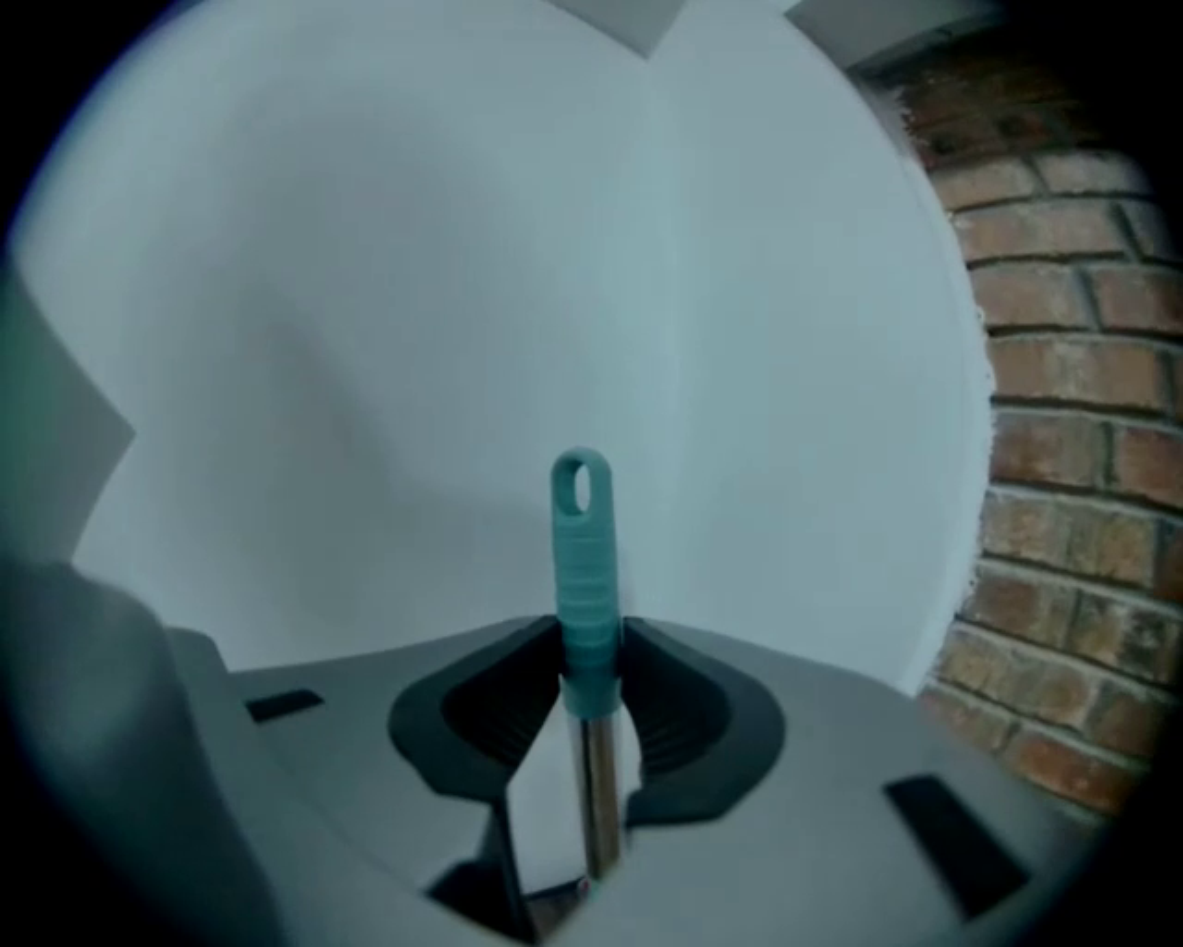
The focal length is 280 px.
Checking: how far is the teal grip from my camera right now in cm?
Maybe 9.6 cm.
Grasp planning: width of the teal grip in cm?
About 2.4 cm, judging by the image.
